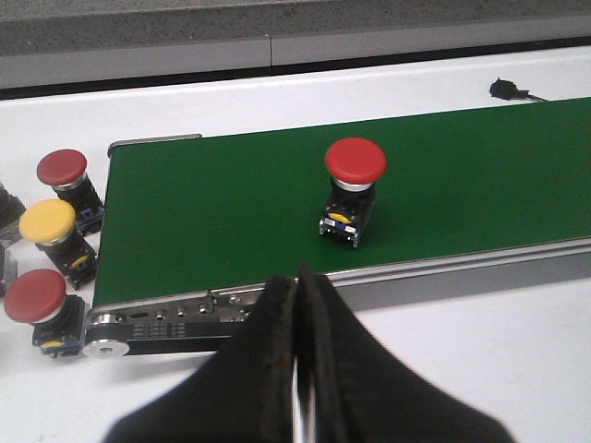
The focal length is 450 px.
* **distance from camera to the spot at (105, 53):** 50.6 cm
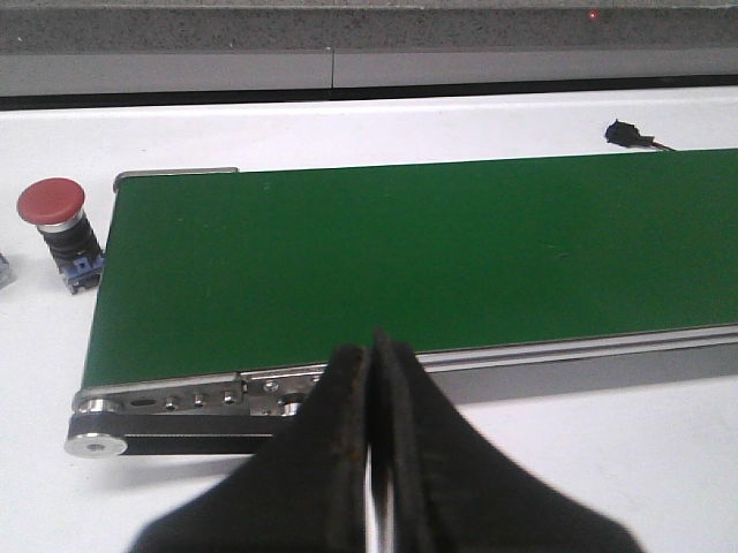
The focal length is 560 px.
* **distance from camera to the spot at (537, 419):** 36.0 cm
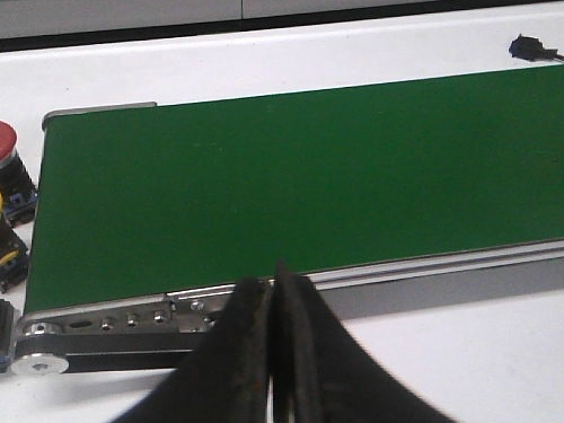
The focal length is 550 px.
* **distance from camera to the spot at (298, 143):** 37.6 cm
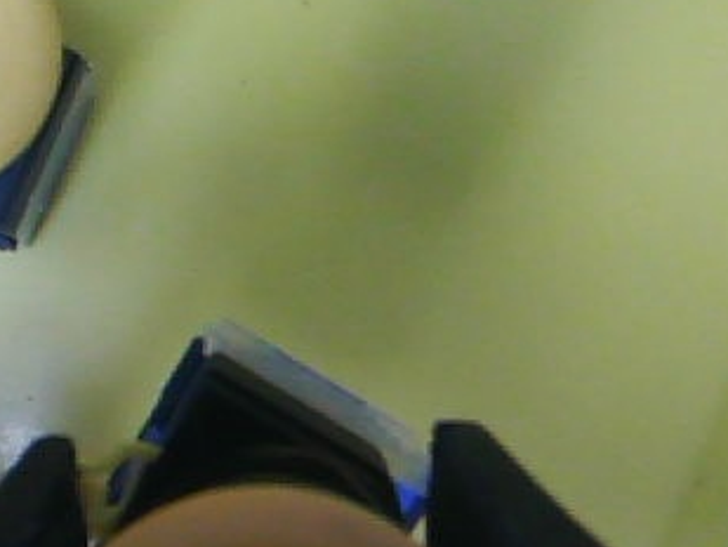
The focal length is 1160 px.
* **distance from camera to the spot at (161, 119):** 22.4 cm
